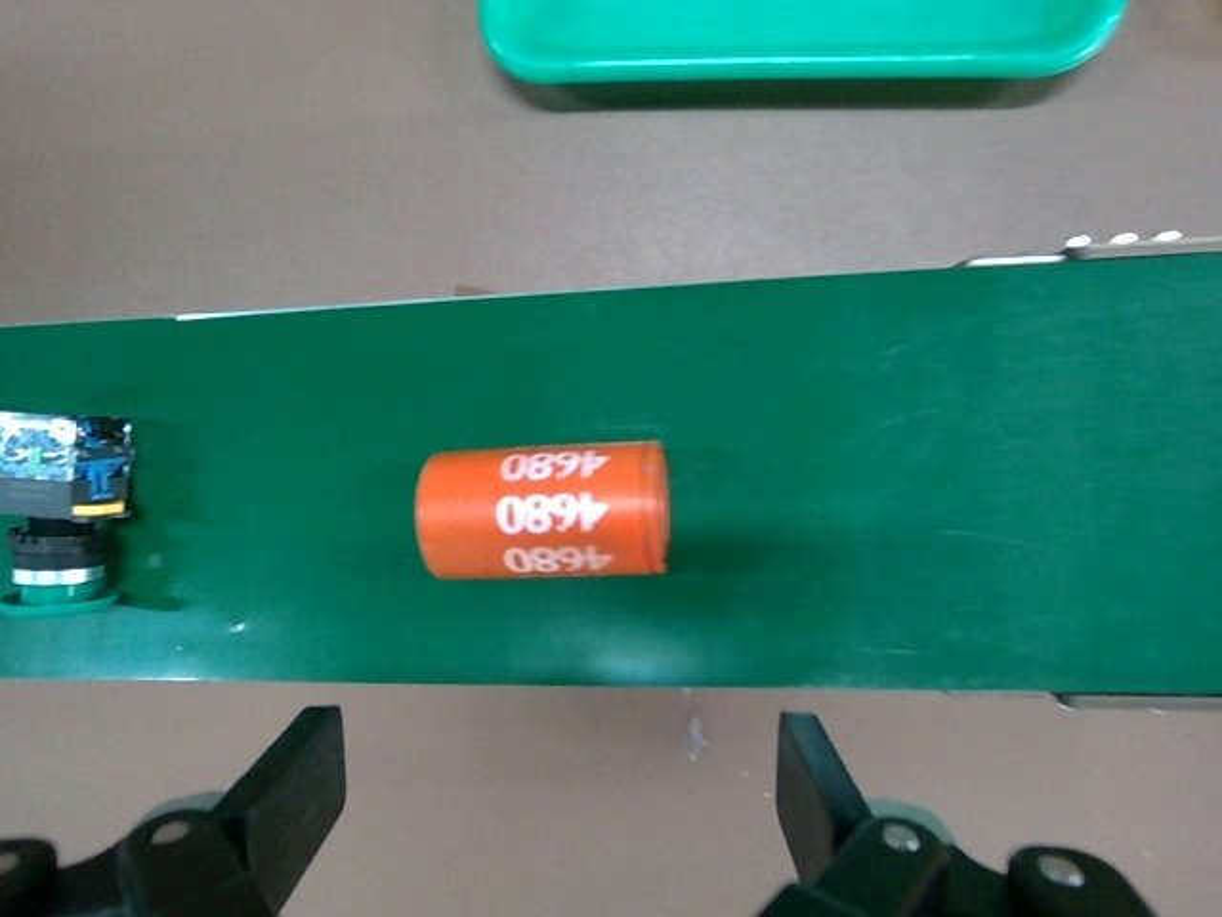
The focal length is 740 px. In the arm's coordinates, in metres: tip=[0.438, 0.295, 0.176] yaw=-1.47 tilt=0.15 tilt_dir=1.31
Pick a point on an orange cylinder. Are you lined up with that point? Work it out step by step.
Orange cylinder: at (545, 511)
Going straight down, the gripper lands at: (626, 605)
Offset right in the image ~ -0.019 m
Offset up in the image ~ 0.041 m
Image right, in the arm's axes = (cos(yaw), sin(yaw)) = (cos(-1.47), sin(-1.47)) = (0.101, -0.995)
Image up, in the arm's axes = (-sin(yaw), cos(yaw)) = (0.995, 0.101)
Move = offset right * image right + offset up * image up = -0.019 * (0.101, -0.995) + 0.041 * (0.995, 0.101) = (0.039, 0.023) m
Target = tip + move = (0.438, 0.295) + (0.039, 0.023) = (0.477, 0.318) m
Distance to move = sqrt(0.039**2 + 0.023**2) = 0.045 m
Lined up (within 0.02 m)? 0.045 >= 0.02, so no
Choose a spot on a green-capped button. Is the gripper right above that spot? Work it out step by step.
Green-capped button: at (60, 537)
Going straight down, the gripper lands at: (626, 605)
Offset right in the image ~ -0.220 m
Offset up in the image ~ 0.024 m
Image right, in the arm's axes = (cos(yaw), sin(yaw)) = (cos(-1.47), sin(-1.47)) = (0.101, -0.995)
Image up, in the arm's axes = (-sin(yaw), cos(yaw)) = (0.995, 0.101)
Move = offset right * image right + offset up * image up = -0.220 * (0.101, -0.995) + 0.024 * (0.995, 0.101) = (0.002, 0.221) m
Target = tip + move = (0.438, 0.295) + (0.002, 0.221) = (0.440, 0.516) m
Distance to move = sqrt(0.002**2 + 0.221**2) = 0.221 m
Lined up (within 0.02 m)? 0.221 >= 0.02, so no
